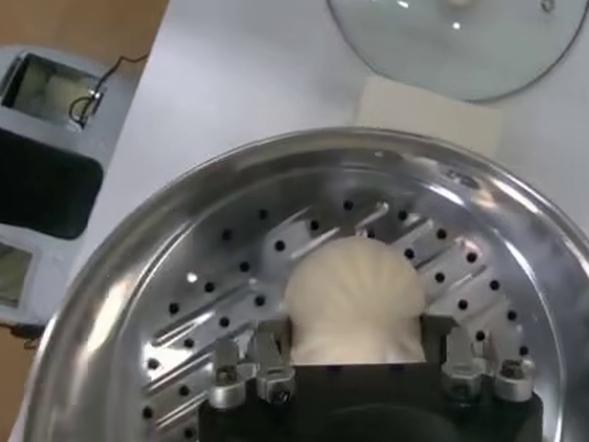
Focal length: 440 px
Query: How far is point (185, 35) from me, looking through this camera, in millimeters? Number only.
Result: 438
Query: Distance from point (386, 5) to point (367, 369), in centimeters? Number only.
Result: 39.2
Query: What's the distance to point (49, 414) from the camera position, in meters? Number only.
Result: 0.210
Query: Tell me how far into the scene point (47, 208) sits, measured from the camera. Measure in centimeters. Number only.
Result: 88.1
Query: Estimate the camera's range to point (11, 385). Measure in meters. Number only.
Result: 1.170
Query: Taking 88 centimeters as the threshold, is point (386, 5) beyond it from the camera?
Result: no
